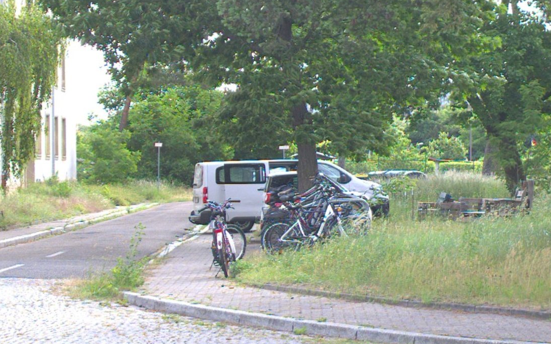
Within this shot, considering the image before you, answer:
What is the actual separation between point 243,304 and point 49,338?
3683mm

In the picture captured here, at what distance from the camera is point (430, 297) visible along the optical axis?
1852 cm

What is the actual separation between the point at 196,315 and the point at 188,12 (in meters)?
16.9

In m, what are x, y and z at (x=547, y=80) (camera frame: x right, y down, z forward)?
(9.66, -3.22, 61.29)

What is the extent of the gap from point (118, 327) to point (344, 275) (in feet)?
14.3

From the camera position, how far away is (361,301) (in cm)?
1912

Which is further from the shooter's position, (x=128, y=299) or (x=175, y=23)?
(x=175, y=23)

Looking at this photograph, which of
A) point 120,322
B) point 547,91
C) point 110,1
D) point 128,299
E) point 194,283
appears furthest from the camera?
point 547,91

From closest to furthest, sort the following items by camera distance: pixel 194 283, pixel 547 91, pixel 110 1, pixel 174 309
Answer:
pixel 174 309 < pixel 194 283 < pixel 110 1 < pixel 547 91

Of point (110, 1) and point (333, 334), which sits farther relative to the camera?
point (110, 1)

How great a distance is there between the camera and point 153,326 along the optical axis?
686 inches

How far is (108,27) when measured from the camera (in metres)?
34.6

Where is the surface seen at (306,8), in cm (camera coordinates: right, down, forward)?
(34, -179, 1907)

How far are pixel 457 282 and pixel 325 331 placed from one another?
277 cm

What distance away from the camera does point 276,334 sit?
1674cm

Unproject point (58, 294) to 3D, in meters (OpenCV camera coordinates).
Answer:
(-2.74, 1.54, 22.00)

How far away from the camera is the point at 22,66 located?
149 ft

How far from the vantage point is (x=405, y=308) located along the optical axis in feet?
60.3

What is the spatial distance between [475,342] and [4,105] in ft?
105

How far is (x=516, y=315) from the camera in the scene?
17.2m

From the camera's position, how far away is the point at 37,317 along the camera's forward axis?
61.2 ft

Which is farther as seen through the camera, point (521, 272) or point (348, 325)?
point (521, 272)

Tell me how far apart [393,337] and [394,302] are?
2.56 metres
